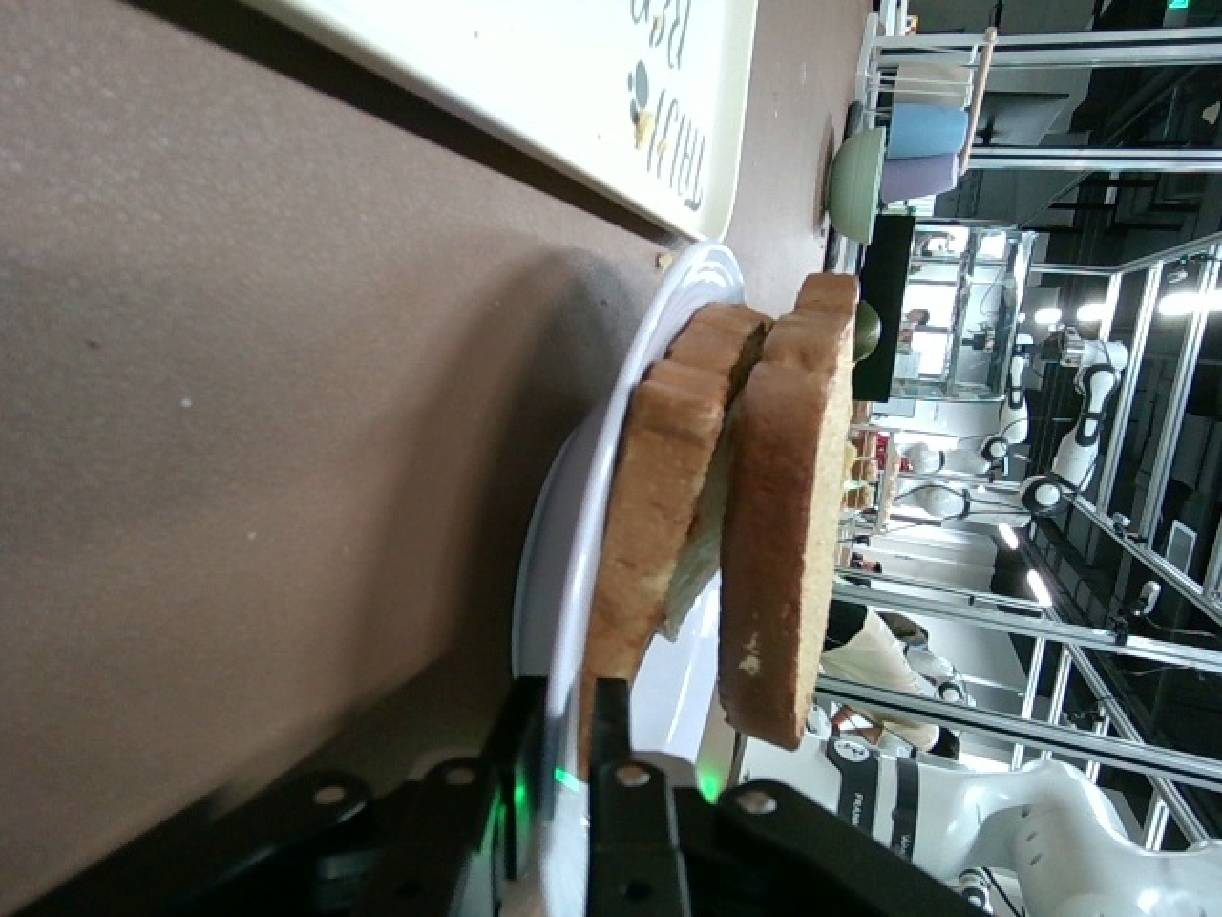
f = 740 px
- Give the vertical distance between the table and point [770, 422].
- Measured up from the table, point [770, 422] is at 6.3cm.
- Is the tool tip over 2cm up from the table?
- yes
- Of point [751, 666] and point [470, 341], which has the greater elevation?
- The one that's higher is point [751, 666].
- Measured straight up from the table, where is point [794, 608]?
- Relative to the table, the height of point [794, 608] is 7.3cm.
